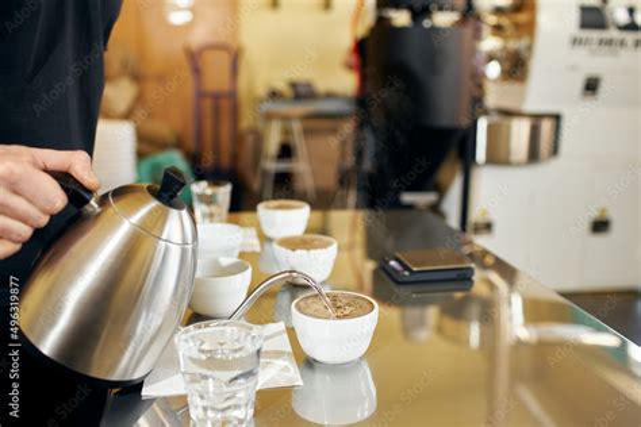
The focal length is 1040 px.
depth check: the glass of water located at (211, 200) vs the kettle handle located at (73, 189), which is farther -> The glass of water, it's more distant.
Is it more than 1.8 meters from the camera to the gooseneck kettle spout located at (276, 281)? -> no
